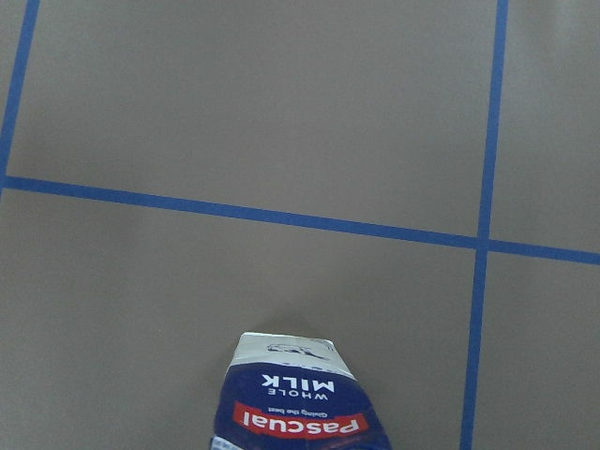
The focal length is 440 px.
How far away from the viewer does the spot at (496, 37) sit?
Roughly 38.6 centimeters from the viewpoint.
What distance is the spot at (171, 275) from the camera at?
Approximately 35.2 centimeters.
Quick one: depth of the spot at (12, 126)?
Its depth is about 35.3 centimeters.
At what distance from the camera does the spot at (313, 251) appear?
36.1 centimeters from the camera.
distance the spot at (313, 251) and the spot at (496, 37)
That's roughly 25.1 centimeters.
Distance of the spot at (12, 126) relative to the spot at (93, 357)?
I get 19.9 centimeters.
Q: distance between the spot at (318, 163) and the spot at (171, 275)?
roughly 15.2 centimeters
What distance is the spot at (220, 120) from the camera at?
The camera is 36.4 centimeters from the spot at (220, 120).
